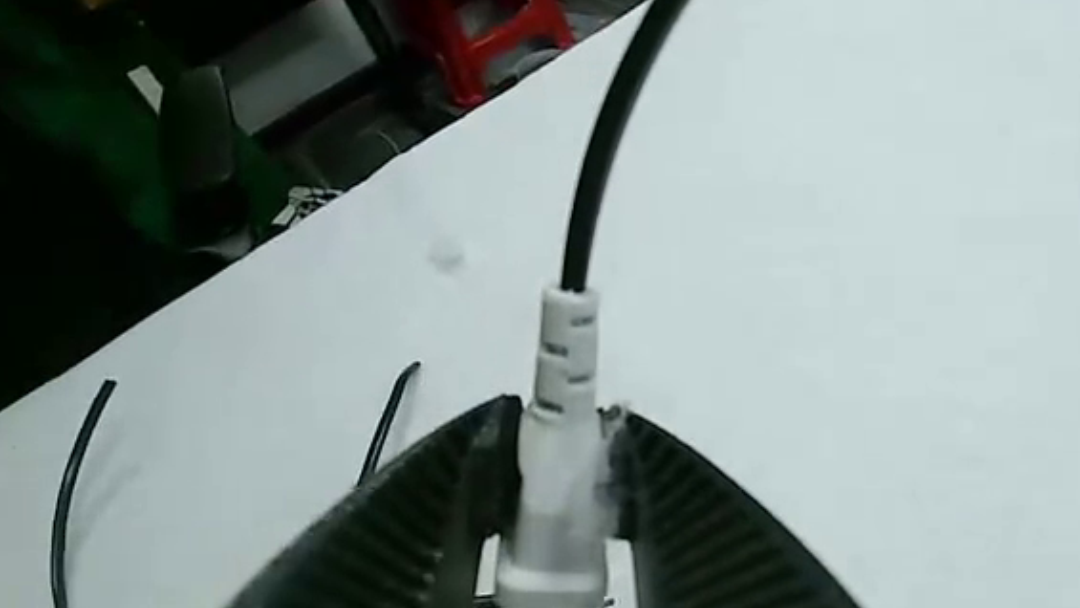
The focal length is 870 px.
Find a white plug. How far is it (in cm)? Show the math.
Location: (553, 555)
Edges: (519, 448), (607, 456)
Size in the image = √((607 − 519)² + (456 − 448)²) = 88 px
Actual size ≈ 1.3 cm
Depth = focal length × actual size ÷ size in the image = 870 × 1.3 ÷ 88 = 12.9 cm
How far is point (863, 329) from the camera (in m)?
0.32
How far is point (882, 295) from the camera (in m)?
0.32
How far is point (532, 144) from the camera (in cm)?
46.1
